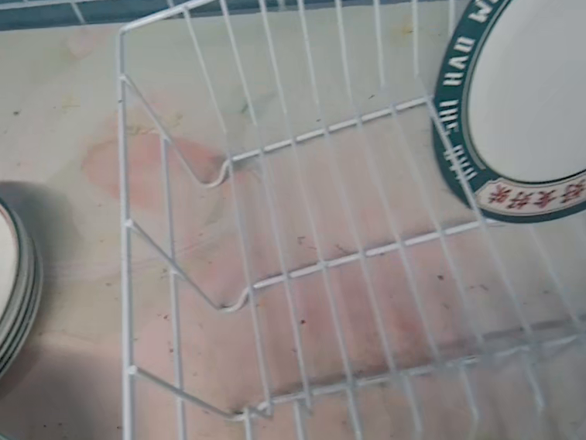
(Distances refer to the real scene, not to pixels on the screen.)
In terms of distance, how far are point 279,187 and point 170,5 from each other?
0.979 ft

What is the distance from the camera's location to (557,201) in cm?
32.3

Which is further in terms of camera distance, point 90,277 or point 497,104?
point 90,277

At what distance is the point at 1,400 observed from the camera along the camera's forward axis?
1.171ft

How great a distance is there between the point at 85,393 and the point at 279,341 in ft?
0.477

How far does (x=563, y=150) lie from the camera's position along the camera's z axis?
33.8 centimetres

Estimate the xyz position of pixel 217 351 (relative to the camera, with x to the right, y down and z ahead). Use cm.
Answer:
(-5.3, 8.8, 35.5)

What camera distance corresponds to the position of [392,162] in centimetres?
42.2

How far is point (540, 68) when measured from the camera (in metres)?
0.365

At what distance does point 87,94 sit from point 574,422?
0.490 m

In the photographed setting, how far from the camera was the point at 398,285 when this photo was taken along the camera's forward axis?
36.3cm

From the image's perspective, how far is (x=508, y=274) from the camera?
356 mm

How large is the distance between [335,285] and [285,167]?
111mm

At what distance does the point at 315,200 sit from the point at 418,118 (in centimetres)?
10.3

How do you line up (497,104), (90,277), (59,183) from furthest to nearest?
(59,183) → (90,277) → (497,104)

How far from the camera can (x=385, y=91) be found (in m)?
0.462

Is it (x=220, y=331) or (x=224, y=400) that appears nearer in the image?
(x=224, y=400)

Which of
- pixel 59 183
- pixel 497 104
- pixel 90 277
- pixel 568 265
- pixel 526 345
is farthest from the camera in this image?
pixel 59 183

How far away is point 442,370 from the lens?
1.071 ft

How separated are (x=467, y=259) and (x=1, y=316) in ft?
1.064

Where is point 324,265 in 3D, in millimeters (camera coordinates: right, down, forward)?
(21, 33, 375)

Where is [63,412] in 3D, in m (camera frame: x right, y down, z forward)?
(-0.165, 0.130, 0.345)

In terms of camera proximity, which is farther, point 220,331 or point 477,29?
point 477,29
